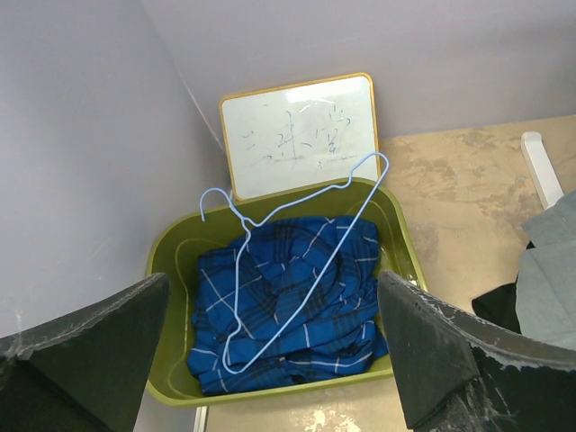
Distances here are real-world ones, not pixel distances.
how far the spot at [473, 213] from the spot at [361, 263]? 241 mm
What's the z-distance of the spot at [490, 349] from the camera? 67 mm
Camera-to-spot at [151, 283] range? 128 mm
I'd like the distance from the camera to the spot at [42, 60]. 372 mm
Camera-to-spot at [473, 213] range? 627 mm
